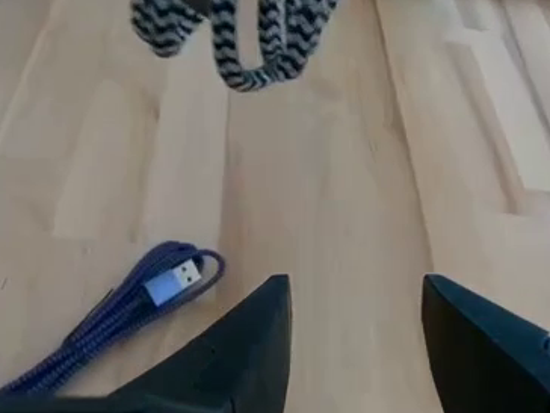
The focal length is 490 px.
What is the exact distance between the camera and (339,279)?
29.3 centimetres

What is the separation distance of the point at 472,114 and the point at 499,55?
10.6cm

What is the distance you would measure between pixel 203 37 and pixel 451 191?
23.0 centimetres

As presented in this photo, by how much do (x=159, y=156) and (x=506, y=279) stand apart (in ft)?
0.798

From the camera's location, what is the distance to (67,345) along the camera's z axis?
240 mm

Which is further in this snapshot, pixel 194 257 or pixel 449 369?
pixel 194 257

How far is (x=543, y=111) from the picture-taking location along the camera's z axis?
42.7cm

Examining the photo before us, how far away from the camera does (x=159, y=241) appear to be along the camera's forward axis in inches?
11.37

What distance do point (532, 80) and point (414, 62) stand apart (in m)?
0.125

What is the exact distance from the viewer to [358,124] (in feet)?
1.226

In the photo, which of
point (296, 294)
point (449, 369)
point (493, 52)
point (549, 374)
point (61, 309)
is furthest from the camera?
point (493, 52)

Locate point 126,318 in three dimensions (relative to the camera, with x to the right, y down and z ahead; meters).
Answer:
(-0.074, 0.056, 0.251)

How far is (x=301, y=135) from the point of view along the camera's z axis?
1.170 ft

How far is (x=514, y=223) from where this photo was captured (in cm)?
34.3

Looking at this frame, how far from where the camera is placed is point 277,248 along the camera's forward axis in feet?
0.980

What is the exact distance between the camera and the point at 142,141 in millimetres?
329

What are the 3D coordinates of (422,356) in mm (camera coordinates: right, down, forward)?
(85, 86, 273)

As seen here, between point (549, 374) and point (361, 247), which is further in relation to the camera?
point (361, 247)

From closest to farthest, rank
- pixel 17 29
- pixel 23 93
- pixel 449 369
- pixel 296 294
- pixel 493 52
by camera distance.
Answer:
pixel 449 369, pixel 296 294, pixel 23 93, pixel 17 29, pixel 493 52

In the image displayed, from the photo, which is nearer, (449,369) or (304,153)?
(449,369)

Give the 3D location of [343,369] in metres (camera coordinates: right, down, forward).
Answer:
(0.038, 0.088, 0.262)

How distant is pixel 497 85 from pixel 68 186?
0.370 m

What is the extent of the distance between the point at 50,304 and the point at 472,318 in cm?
23.3
